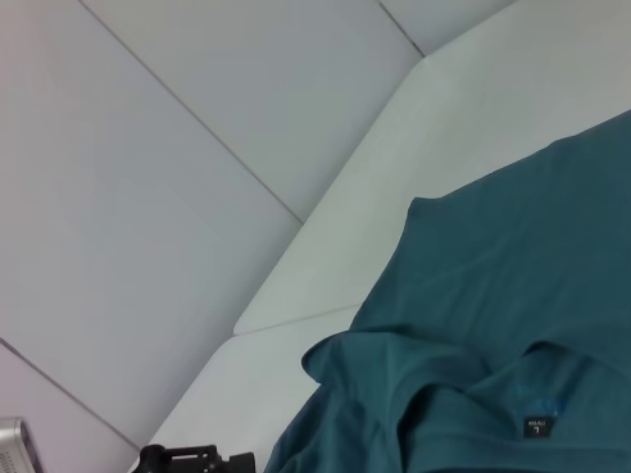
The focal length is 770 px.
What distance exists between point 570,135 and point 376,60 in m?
0.575

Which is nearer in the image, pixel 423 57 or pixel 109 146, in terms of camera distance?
pixel 109 146

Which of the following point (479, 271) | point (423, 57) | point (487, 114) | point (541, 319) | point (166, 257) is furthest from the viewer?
point (423, 57)

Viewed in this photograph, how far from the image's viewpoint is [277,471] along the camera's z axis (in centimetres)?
62.3

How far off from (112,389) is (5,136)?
0.327m

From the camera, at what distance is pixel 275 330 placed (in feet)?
2.911

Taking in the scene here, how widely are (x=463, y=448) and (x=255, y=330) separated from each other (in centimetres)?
50.9

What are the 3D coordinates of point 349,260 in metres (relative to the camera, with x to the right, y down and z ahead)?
(0.038, 0.027, 0.869)

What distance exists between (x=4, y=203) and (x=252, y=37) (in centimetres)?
40.7

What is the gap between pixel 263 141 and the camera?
1.105 m

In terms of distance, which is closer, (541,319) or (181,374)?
(541,319)

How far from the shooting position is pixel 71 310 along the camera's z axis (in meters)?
0.948

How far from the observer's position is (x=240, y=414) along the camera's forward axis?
788mm

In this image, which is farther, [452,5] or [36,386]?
[452,5]

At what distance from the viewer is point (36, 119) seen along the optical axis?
95.3 cm

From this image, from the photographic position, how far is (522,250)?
0.600 meters

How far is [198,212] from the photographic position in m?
1.044

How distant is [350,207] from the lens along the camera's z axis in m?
1.007

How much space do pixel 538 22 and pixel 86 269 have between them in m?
0.642

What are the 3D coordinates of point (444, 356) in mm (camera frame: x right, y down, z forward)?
(86, 81, 519)

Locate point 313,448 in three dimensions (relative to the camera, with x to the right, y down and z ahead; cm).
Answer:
(-0.1, 16.6, 61.0)

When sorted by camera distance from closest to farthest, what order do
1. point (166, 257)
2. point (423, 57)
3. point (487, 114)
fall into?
point (487, 114) < point (166, 257) < point (423, 57)

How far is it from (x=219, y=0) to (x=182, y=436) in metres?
0.590
